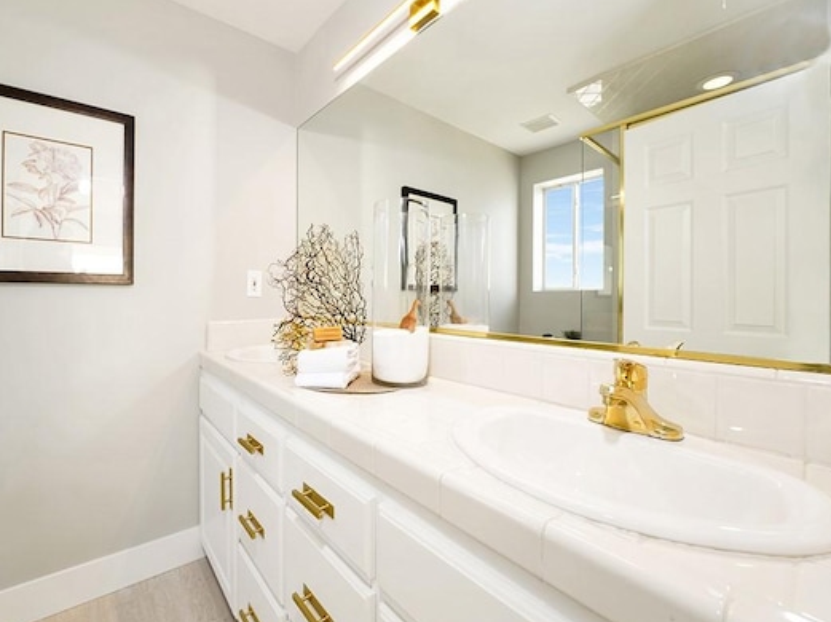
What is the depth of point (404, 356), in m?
1.120
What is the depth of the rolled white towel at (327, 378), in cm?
107.3
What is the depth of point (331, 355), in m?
1.083
